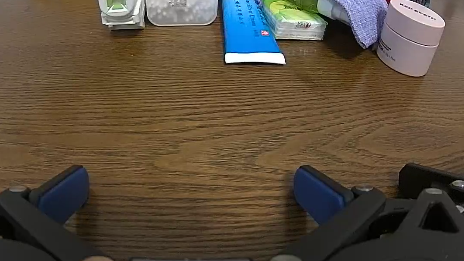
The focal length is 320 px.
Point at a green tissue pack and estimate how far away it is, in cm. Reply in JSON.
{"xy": [294, 16], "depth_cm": 26.1}
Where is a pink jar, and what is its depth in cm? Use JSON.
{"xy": [410, 36], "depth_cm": 21.3}
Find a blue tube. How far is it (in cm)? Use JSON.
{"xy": [245, 18], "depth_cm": 26.6}
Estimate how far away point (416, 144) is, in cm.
17.1
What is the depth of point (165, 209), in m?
0.144
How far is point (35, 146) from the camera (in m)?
0.172
